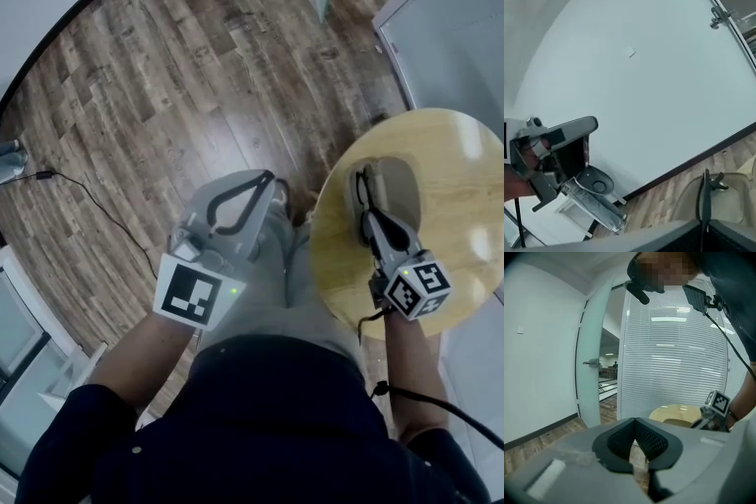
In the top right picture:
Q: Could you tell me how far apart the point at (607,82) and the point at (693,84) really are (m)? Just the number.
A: 0.96
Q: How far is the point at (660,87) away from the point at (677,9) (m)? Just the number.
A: 0.77
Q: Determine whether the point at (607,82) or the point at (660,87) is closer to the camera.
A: point at (660,87)
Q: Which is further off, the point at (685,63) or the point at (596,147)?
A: point at (596,147)
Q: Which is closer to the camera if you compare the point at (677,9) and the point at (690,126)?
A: point at (677,9)
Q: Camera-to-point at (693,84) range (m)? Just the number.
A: 1.37
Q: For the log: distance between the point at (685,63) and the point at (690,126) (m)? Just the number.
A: 0.66
